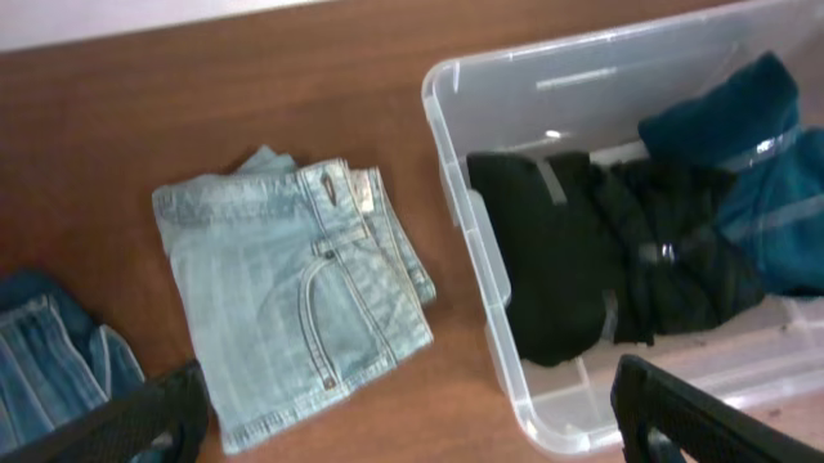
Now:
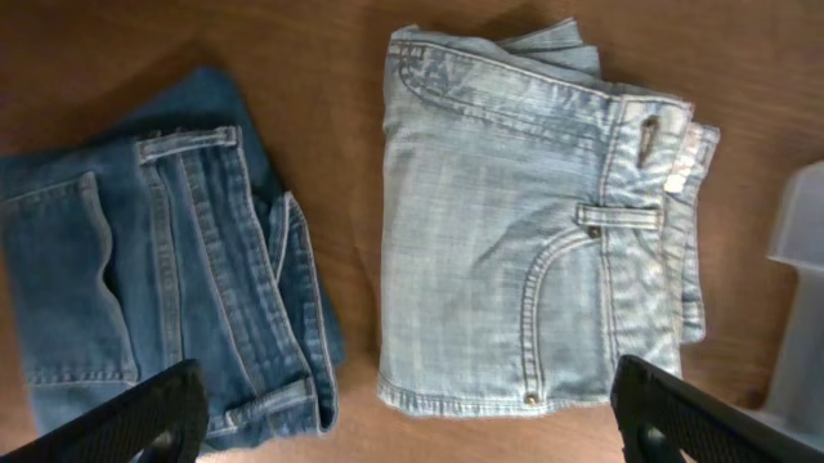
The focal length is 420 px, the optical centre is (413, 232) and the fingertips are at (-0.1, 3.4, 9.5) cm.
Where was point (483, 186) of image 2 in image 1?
[244, 259]
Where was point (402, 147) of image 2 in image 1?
[178, 258]
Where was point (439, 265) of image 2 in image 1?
[231, 323]
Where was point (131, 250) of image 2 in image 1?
out of view
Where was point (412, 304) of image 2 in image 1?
[219, 359]
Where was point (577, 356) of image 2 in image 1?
[354, 341]
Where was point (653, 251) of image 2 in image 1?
[371, 249]
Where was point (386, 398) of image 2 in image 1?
[226, 446]
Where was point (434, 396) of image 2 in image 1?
[257, 419]
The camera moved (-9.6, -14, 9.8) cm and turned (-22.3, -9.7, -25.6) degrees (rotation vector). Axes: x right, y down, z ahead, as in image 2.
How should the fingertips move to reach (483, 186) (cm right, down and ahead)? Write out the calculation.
Same point in image 1: (244, 259)
Lens distortion: small
Corrected for the turn = (244, 259) rotated by (22.3, 9.7, 25.6) degrees = (352, 34)
Disparity in y = 34 - 186 = -152 px
Pixels from centre = 34 - 232 = -198 px
Depth = (focal length · move down - pixels from centre · move ahead) / disparity = (420 · (-14) - (-198) · 9.8) / (-152) = (-5880 - (-1940.4)) / (-152) = -3939.6 / (-152) = 25.9 cm
Right of the camera = (x - centre x) · depth / focal length = (483 - 413) · 25.9 / 420 = 4.3 cm
Down from the camera = (y - centre y) · depth / focal length = (186 - 232) · 25.9 / 420 = -2.8 cm
From the fingertips = (right, down, depth) - fingertips = (4.3, -2.8, 25.9) - (-0.1, 3.4, 9.5) = (4.4, -6.2, 16.4) cm
Between the fingers? no
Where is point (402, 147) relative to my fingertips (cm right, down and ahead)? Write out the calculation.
Same point in image 1: (178, 258)
Lens distortion: small
Corrected for the turn = (178, 258) rotated by (22.3, 9.7, 25.6) degrees = (294, 5)
Disparity in y = 5 - 147 = -142 px
Pixels from centre = 5 - 232 = -227 px
Depth = (focal length · move down - pixels from centre · move ahead) / disparity = (420 · (-14) - (-227) · 9.8) / (-142) = (-5880 - (-2224.6)) / (-142) = -3655.4 / (-142) = 25.7 cm
Right of the camera = (x - centre x) · depth / focal length = (402 - 413) · 25.7 / 420 = -0.7 cm
Down from the camera = (y - centre y) · depth / focal length = (147 - 232) · 25.7 / 420 = -5.2 cm
From the fingertips = (right, down, depth) - fingertips = (-0.7, -5.2, 25.7) - (-0.1, 3.4, 9.5) = (-0.6, -8.6, 16.2) cm
Between the fingers? no
